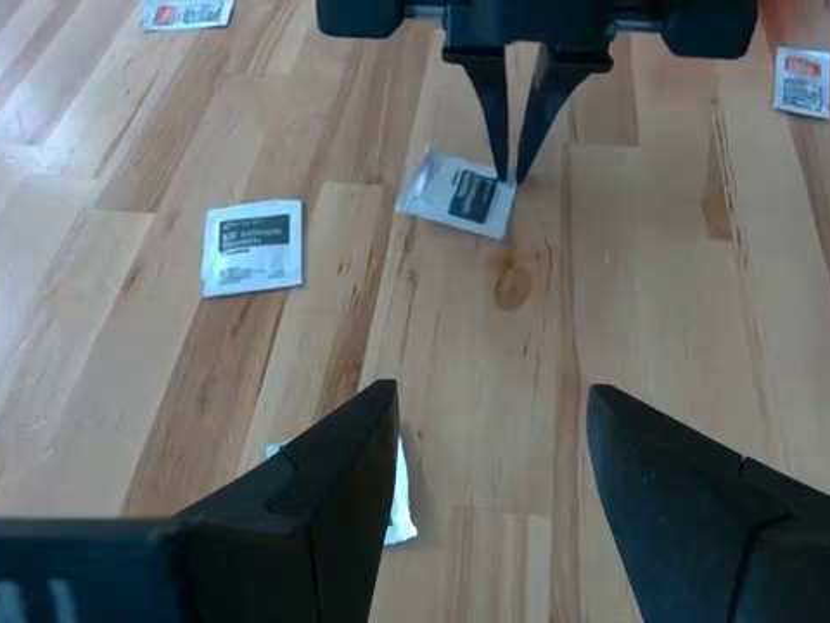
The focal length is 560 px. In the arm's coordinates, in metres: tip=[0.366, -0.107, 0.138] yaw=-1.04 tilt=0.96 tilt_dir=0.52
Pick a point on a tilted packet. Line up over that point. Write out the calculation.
Tilted packet: pixel (460, 192)
Spot straight below the gripper: (477, 559)
Offset right in the image ≈ -0.004 m
Offset up in the image ≈ 0.185 m
Image right, in the arm's axes = (cos(yaw), sin(yaw)) = (cos(-1.04), sin(-1.04)) = (0.506, -0.862)
Image up, in the arm's axes = (-sin(yaw), cos(yaw)) = (0.862, 0.506)
Move = offset right × image right + offset up × image up = -0.004 × (0.506, -0.862) + 0.185 × (0.862, 0.506) = (0.157, 0.097) m
Goal = tip + move = (0.366, -0.107) + (0.157, 0.097) = (0.523, -0.010) m
Distance to move = √(0.157² + 0.097²) = 0.185 m
Lined up to begin with (within 0.02 m)? 0.185 ≥ 0.02, so no
